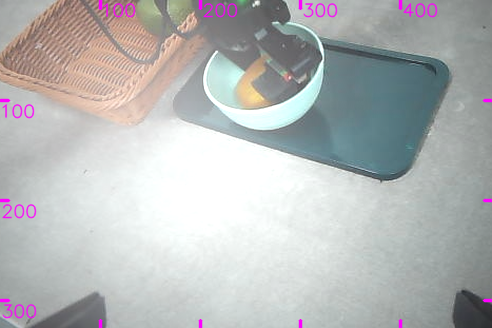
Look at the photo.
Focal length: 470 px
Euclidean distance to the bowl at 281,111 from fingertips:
33.0 cm
